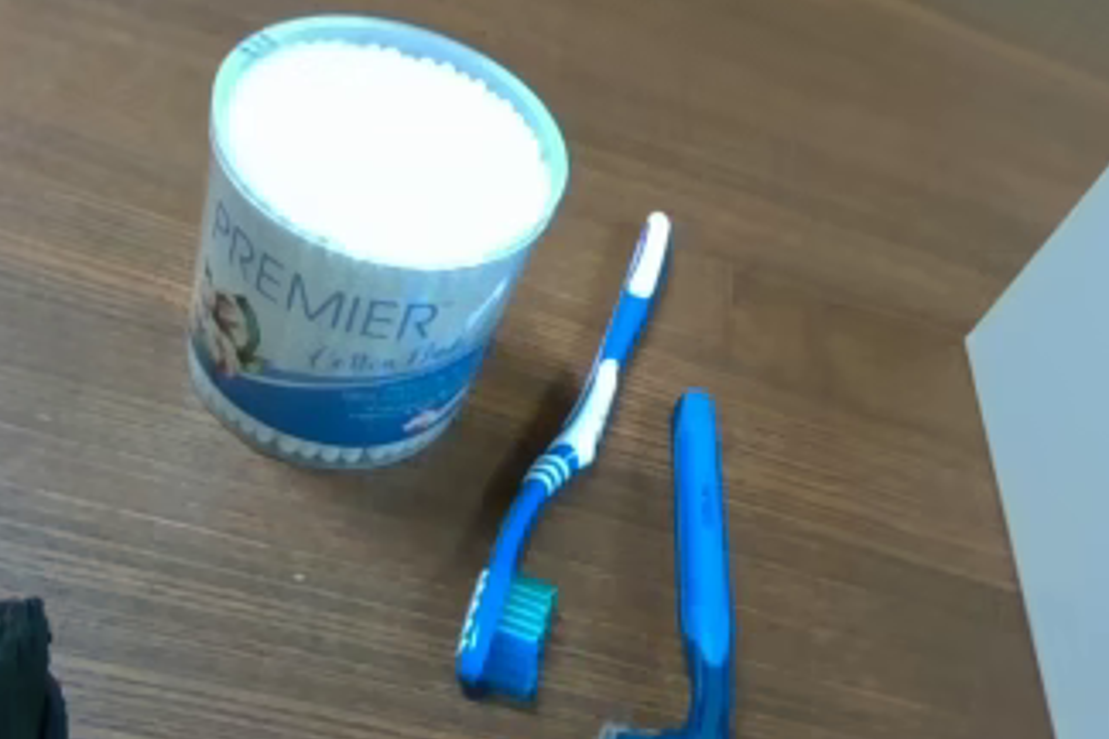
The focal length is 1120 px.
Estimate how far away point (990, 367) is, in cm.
37.9
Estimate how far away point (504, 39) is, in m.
0.443
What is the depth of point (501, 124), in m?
0.265
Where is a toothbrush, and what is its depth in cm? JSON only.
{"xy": [511, 603], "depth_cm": 25.3}
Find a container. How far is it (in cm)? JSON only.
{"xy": [337, 330], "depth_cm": 23.8}
